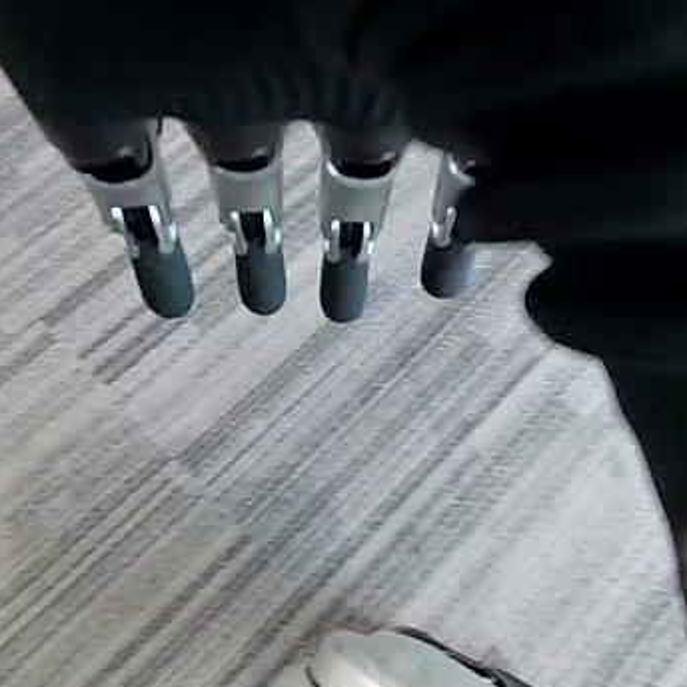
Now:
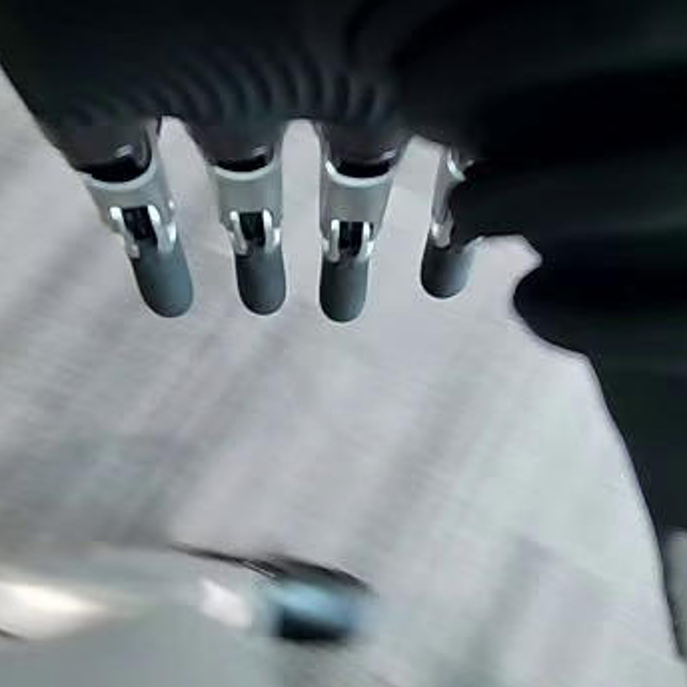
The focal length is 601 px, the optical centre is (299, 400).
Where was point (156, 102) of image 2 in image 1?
on the gripper
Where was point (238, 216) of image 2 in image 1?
on the gripper
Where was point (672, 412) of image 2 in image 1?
on the gripper
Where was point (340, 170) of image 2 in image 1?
on the gripper
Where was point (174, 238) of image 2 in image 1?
on the gripper
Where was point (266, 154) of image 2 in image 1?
on the gripper
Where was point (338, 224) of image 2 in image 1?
on the gripper
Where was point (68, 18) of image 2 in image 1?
on the gripper
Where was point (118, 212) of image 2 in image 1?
on the gripper
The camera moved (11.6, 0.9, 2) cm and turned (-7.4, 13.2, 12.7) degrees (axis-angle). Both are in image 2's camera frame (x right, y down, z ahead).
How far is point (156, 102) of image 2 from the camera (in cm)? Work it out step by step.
Same point in image 1: it moves with the camera, so can't triangulate
Estimated depth ≈ 7.9 cm
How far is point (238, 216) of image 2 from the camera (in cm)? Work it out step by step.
Same point in image 1: it moves with the camera, so can't triangulate
Estimated depth ≈ 15.7 cm
